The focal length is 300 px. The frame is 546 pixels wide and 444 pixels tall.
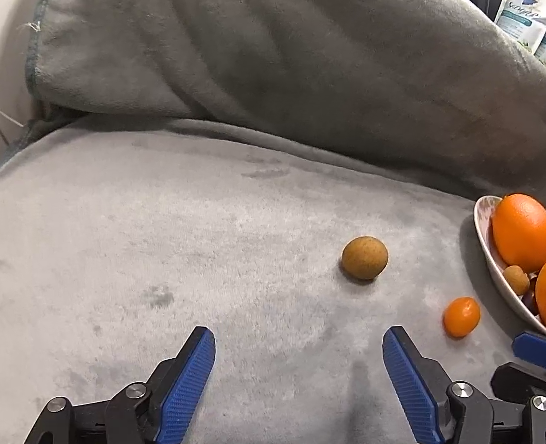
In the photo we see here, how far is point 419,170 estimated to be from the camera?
28.3 cm

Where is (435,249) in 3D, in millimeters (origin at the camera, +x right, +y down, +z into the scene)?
(131, 20, 212)

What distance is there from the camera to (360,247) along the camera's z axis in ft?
0.545

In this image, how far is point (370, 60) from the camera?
0.203 m

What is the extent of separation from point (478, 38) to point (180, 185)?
27.4 centimetres

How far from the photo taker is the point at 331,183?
243mm

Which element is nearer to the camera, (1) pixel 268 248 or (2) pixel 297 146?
(1) pixel 268 248

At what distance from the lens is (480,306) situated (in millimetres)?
179

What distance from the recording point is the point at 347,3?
17.3 centimetres

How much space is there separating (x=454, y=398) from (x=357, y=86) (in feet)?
0.751

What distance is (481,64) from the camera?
0.186 m

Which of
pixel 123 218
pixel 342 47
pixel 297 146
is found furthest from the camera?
pixel 297 146

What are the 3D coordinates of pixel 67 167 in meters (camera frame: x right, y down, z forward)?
(-0.166, -0.048, 0.195)

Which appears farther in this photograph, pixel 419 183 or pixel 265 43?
pixel 419 183

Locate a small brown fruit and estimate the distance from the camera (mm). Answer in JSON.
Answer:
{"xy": [515, 279], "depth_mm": 180}

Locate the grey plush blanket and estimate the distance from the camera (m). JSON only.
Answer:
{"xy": [136, 247], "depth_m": 0.160}

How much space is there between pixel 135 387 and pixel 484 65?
0.316 metres

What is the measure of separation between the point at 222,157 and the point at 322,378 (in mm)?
181

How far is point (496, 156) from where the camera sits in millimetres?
250
